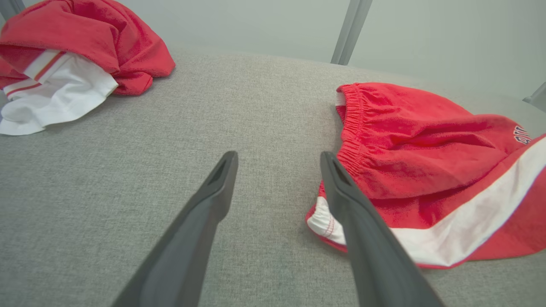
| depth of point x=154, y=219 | 14.7 cm. |
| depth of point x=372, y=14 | 61.9 cm. |
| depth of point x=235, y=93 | 26.0 cm. |
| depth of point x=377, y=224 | 7.0 cm. |
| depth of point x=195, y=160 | 18.4 cm. |
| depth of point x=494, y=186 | 15.9 cm. |
